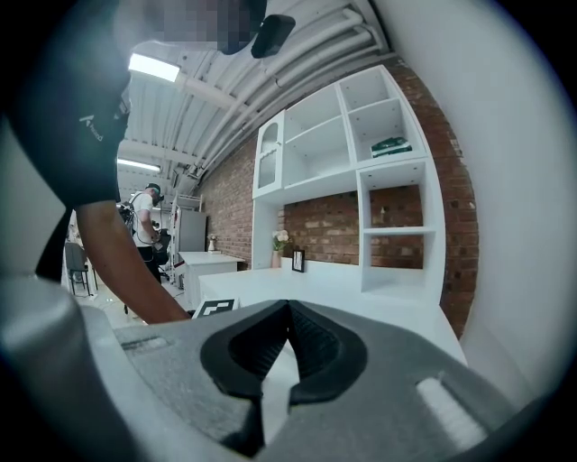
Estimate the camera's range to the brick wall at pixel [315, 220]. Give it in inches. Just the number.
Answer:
39.8
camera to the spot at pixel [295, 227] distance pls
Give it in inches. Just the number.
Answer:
44.5
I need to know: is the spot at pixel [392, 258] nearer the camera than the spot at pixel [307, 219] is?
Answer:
yes
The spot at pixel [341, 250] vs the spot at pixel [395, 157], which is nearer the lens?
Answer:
spot at pixel [395, 157]
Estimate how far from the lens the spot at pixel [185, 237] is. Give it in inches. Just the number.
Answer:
90.5
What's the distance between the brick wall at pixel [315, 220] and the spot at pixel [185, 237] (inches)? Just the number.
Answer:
102.1
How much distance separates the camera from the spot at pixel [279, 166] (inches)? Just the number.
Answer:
32.2
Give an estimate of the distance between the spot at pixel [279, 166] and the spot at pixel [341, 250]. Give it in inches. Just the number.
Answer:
26.6
